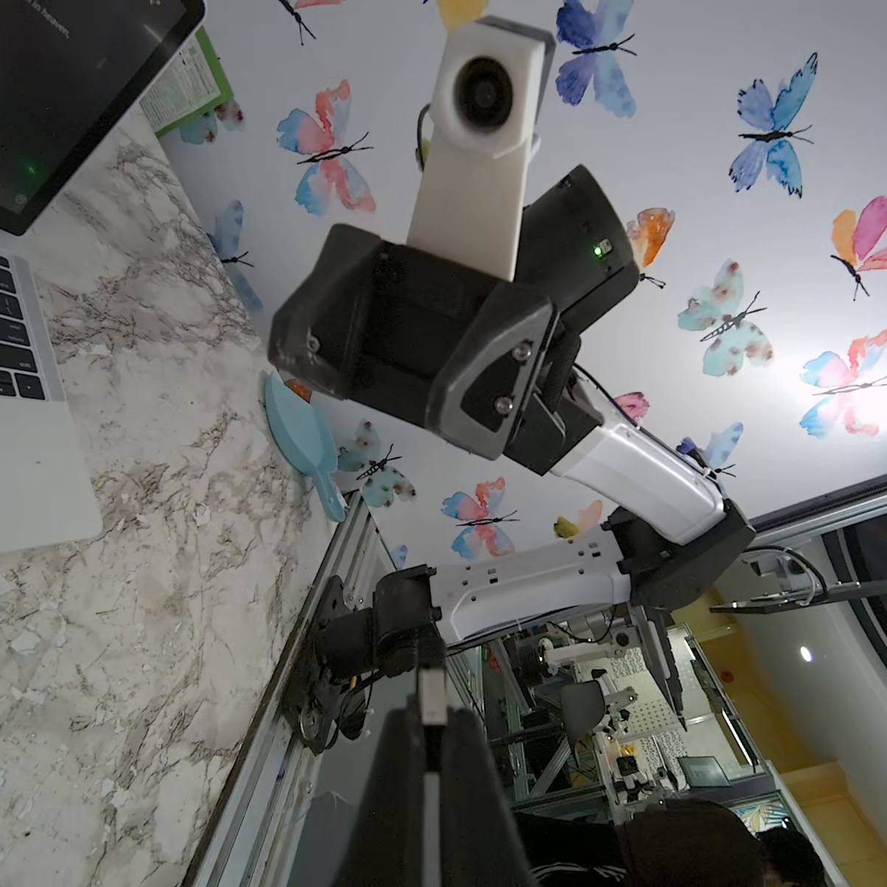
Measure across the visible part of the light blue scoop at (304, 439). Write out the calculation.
Real size ~ 20.2 cm
Edge pixels: (270, 375), (345, 513)
Apparent size = sqrt((345 - 270)**2 + (513 - 375)**2) = 157 px
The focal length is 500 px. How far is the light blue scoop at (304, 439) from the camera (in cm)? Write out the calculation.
Distance from the camera = focal length * real size / apparent size = 500 * 20.2 / 157 = 64.3 cm
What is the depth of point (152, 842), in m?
0.32
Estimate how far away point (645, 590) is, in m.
0.46
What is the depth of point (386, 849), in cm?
6.2
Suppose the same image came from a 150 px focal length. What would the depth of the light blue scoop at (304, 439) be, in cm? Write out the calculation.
Distance from the camera = focal length * real size / apparent size = 150 * 20.2 / 157 = 19.3 cm
